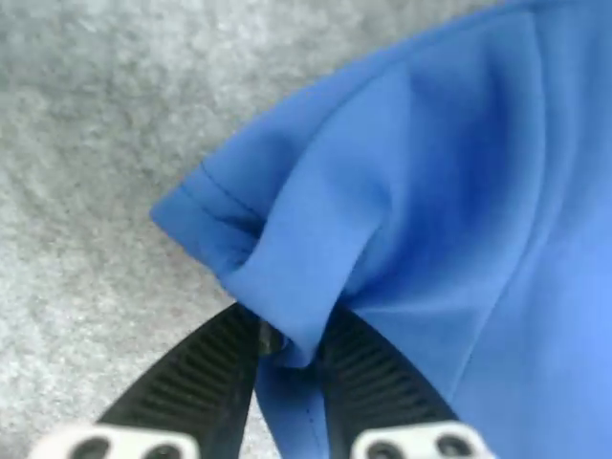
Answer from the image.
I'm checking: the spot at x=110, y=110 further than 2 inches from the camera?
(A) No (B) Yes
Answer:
(B) Yes
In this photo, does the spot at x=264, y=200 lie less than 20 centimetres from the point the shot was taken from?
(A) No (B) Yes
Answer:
(B) Yes
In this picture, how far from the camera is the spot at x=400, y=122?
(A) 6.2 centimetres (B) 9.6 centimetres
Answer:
(B) 9.6 centimetres
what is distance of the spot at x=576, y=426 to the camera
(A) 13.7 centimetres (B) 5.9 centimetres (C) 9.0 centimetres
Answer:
(A) 13.7 centimetres
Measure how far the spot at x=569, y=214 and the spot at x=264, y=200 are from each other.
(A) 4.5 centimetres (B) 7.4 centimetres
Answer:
(B) 7.4 centimetres
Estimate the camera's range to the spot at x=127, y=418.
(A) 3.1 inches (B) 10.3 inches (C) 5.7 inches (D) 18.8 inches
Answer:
(A) 3.1 inches
